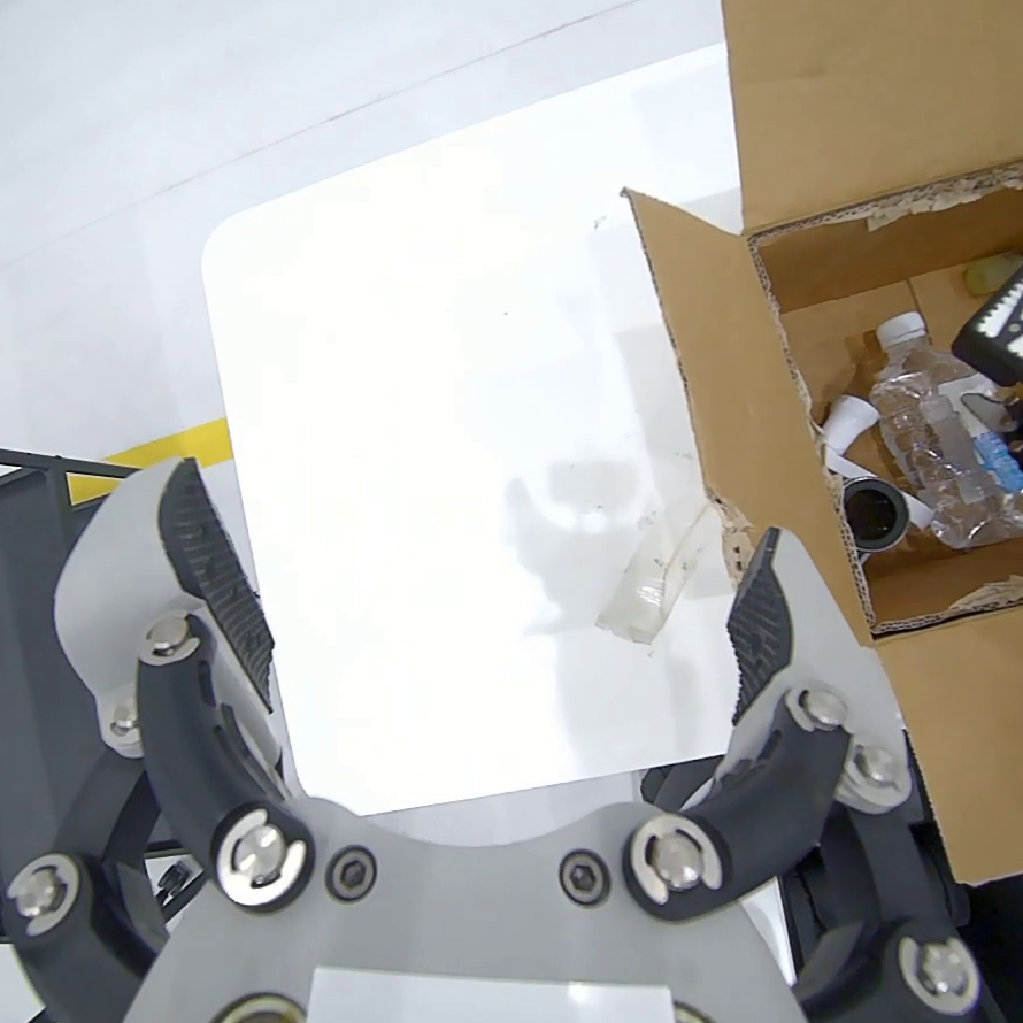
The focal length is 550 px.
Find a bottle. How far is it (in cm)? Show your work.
Pixel: (950, 455)
Endpoints: (899, 315), (992, 541)
Span in pixels = √((992 − 899)² + (541 − 315)²) = 244 px
Physical span ≈ 17.6 cm
Depth = focal length × physical span ÷ span in pixels = 550 × 17.6 ÷ 244 = 39.7 cm
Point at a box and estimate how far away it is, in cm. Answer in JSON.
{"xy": [939, 101], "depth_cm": 26.8}
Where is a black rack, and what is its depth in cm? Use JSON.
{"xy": [15, 717], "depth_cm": 91.1}
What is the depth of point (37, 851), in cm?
88.4
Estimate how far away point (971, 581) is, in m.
0.319
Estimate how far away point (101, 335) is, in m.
1.314
